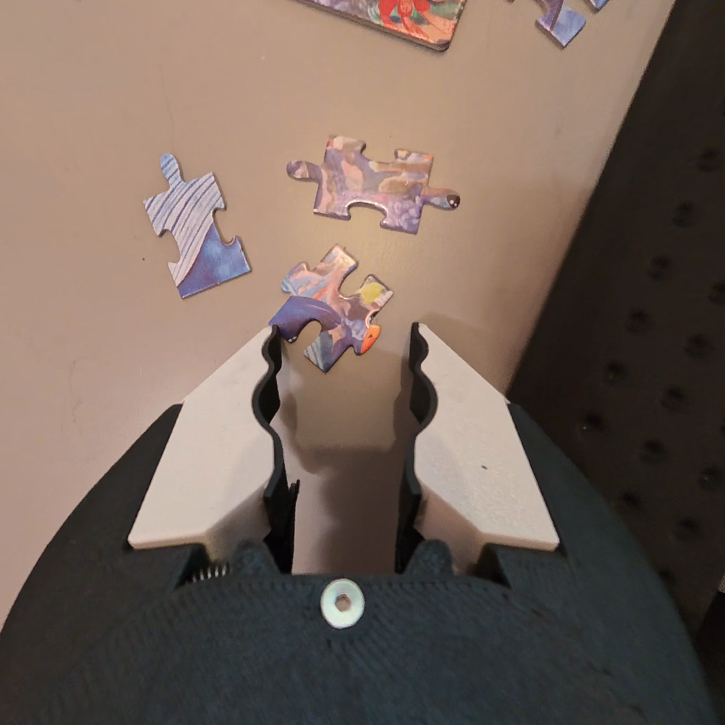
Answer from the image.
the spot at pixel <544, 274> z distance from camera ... 15.6 centimeters
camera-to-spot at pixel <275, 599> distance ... 4.9 centimeters
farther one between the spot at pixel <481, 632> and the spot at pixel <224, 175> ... The spot at pixel <224, 175>
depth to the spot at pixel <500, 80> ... 15.4 centimeters
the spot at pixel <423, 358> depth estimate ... 11.3 centimeters
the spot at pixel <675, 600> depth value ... 13.8 centimeters
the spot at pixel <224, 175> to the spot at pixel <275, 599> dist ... 16.4 centimeters
